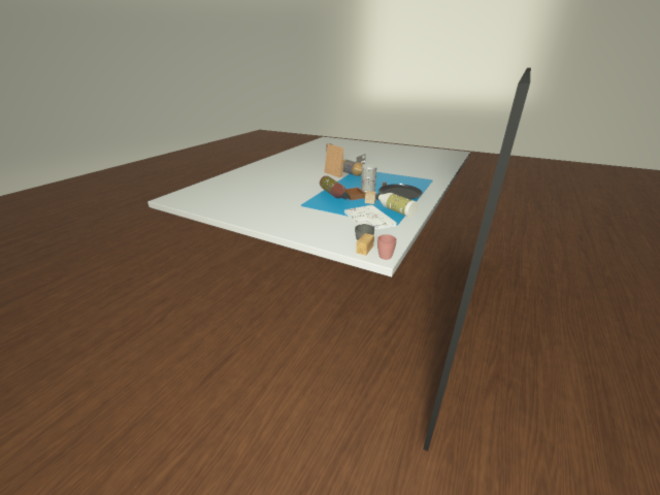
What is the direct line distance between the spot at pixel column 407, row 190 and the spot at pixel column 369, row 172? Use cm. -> 21.5
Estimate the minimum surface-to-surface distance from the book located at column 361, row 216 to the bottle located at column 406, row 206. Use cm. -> 3.2
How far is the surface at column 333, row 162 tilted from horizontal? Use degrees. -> 80
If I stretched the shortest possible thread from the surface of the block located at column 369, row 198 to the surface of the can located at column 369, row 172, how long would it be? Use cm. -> 6.3
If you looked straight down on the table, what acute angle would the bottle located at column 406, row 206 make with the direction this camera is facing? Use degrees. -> 39
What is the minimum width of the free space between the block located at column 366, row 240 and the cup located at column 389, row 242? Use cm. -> 2.7
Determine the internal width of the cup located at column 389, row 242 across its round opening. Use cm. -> 5.2
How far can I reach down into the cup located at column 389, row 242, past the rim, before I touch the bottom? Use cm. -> 5.5
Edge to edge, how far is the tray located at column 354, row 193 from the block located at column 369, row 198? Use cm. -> 1.7
